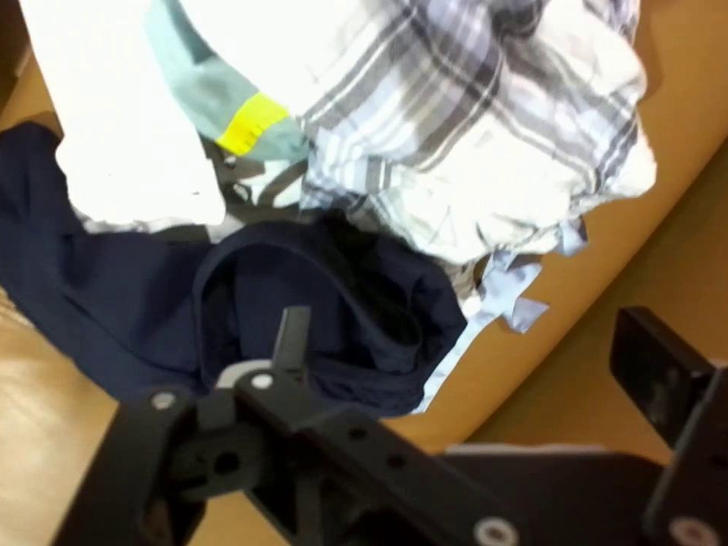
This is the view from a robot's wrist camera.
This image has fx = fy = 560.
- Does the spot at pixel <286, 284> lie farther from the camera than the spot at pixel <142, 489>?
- Yes.
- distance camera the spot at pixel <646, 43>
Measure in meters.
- 0.424 meters or so.
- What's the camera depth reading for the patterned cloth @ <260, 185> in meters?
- Estimated at 0.317 meters.
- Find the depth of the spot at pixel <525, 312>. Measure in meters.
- The depth is 0.522 meters.
